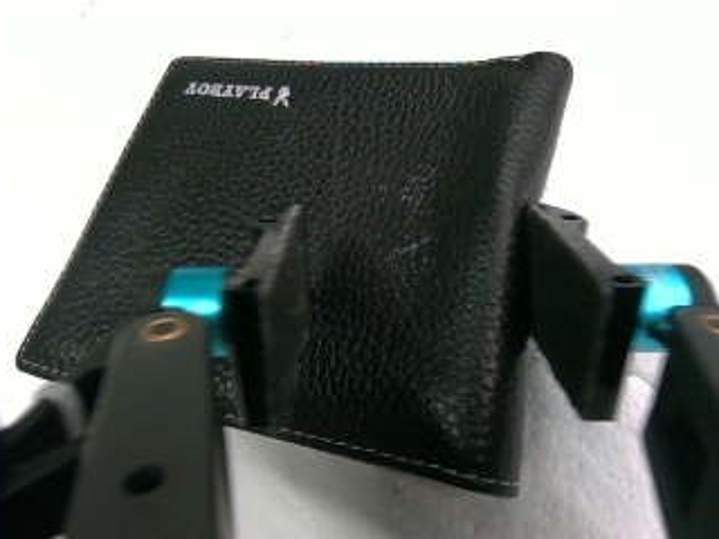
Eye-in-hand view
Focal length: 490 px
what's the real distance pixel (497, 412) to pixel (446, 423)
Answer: Close to 0.009 metres.
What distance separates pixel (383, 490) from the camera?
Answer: Pixel (383, 490) sits about 0.097 metres away.
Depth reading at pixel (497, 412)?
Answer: Around 0.082 metres.
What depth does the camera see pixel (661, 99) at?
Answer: 0.121 metres or so.
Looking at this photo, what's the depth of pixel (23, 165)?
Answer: About 0.157 metres.
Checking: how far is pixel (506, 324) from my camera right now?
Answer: The depth is 0.087 metres.
